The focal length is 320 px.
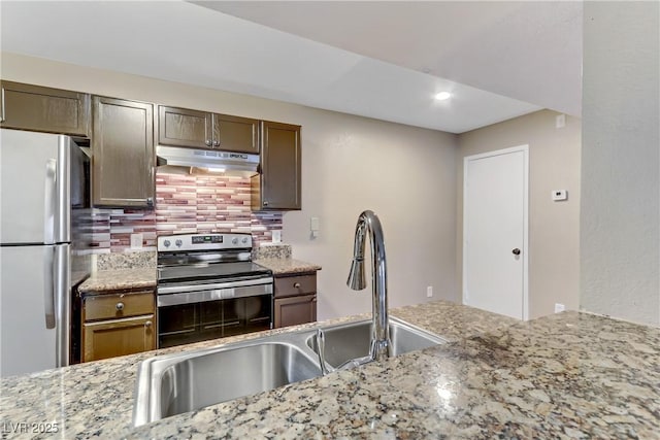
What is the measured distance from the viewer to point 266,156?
2668 mm

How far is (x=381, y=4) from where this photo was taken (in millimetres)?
1345

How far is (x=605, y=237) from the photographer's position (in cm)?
65

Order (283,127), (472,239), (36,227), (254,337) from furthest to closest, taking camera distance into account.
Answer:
(472,239), (283,127), (36,227), (254,337)

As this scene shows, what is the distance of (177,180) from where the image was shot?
266 cm

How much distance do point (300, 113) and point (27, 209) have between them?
2200 millimetres

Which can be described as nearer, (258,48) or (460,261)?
(258,48)

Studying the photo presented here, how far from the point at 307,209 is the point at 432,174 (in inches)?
69.6

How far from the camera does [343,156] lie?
337cm

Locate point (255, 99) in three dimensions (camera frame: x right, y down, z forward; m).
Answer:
(-0.69, -1.11, 2.91)

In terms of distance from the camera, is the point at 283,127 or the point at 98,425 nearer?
the point at 98,425

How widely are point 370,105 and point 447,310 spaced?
2322 millimetres

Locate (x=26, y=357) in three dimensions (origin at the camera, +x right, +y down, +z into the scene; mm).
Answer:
(-1616, 730, 1680)

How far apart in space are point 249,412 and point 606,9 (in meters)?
0.98

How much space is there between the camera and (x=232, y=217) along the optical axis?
2.88 meters

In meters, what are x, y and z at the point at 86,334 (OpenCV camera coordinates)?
(-1.43, 0.67, 1.85)

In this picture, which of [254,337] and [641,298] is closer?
[641,298]

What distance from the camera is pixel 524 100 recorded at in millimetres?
2369

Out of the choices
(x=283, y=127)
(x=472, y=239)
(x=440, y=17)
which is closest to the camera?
(x=440, y=17)

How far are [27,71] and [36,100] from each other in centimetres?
40

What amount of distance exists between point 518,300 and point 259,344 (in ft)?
10.8

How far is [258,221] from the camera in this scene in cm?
298

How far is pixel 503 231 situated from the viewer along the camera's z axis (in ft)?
11.6
